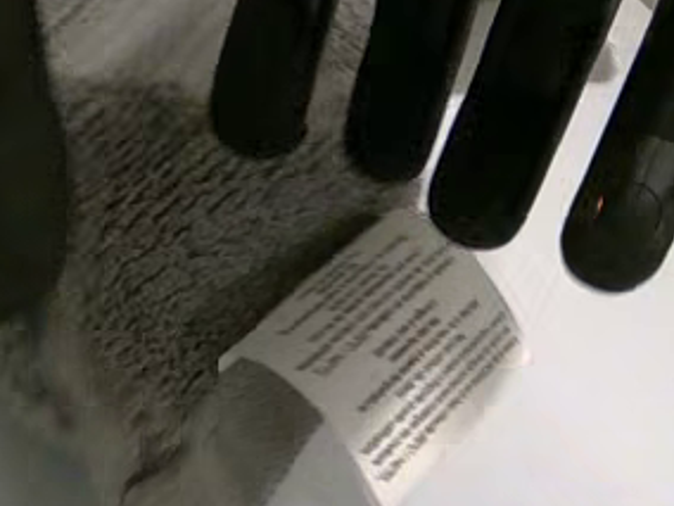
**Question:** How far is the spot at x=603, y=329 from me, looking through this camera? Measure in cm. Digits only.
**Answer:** 25.5

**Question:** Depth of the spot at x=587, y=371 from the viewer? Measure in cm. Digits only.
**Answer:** 23.3

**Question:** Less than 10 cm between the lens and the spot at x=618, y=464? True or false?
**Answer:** False

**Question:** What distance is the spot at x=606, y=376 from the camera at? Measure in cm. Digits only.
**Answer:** 23.8

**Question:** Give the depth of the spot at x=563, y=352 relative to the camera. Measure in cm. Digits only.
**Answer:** 23.1

